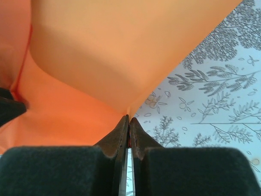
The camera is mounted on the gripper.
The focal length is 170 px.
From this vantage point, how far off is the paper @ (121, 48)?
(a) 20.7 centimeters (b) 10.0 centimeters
(a)
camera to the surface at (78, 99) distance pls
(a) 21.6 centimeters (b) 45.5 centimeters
(a)
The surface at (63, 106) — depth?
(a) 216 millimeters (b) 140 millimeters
(a)
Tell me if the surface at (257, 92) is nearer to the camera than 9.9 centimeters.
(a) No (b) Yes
(a)
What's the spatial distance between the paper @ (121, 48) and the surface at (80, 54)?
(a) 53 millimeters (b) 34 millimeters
(a)
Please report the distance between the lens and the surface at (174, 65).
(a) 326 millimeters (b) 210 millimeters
(b)
